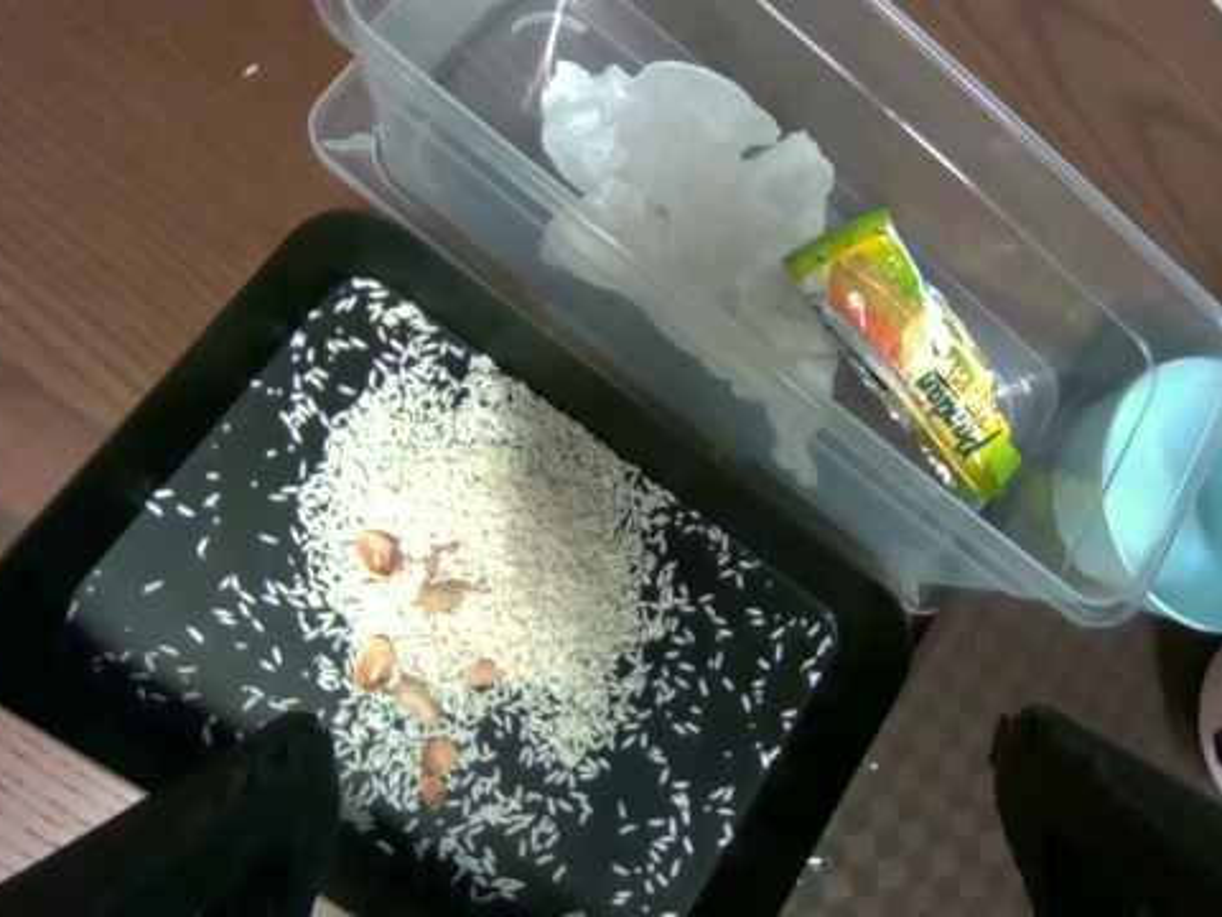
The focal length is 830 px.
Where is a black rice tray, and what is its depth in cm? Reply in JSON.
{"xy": [681, 650], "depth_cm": 33.0}
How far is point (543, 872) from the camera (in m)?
0.304
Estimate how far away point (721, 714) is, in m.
0.331
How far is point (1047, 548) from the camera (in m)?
0.315
